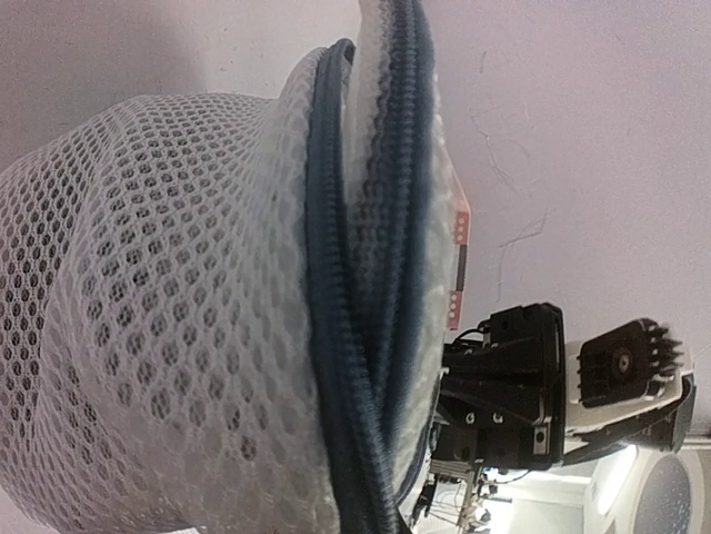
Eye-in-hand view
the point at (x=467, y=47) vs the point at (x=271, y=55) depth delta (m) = 0.348
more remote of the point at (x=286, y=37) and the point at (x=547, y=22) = point at (x=547, y=22)
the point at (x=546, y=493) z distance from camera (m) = 4.123
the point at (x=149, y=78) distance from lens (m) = 0.165
